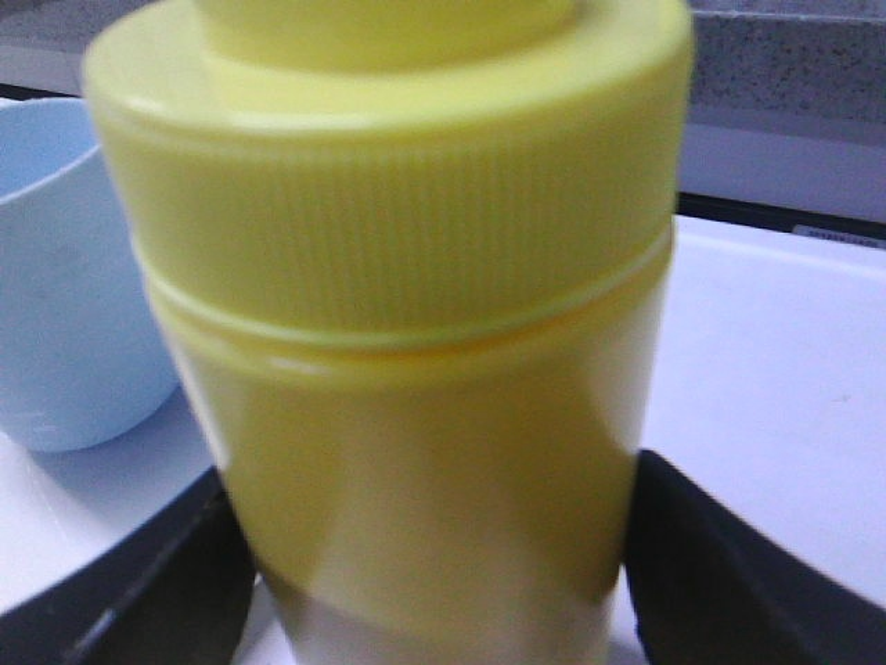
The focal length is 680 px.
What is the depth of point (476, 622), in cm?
9.0
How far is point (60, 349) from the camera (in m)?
0.176
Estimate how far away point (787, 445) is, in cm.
22.5
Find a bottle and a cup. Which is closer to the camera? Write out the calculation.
Bottle: at (402, 204), depth ≈ 5.9 cm
Cup: at (87, 370), depth ≈ 18.4 cm
Comparison: 5.9 < 18.4
Closer to the camera: bottle
